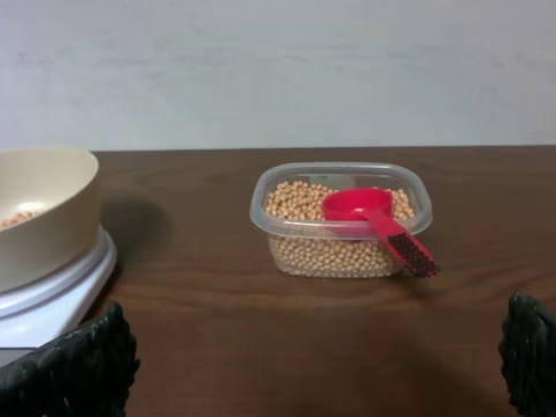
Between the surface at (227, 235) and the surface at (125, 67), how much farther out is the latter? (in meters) 0.138
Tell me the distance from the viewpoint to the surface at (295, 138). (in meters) 0.600
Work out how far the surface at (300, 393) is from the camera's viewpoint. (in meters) 0.256
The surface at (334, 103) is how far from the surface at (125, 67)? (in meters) 0.307
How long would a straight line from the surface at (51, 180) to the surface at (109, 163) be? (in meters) 0.209
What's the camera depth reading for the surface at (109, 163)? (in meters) 0.595
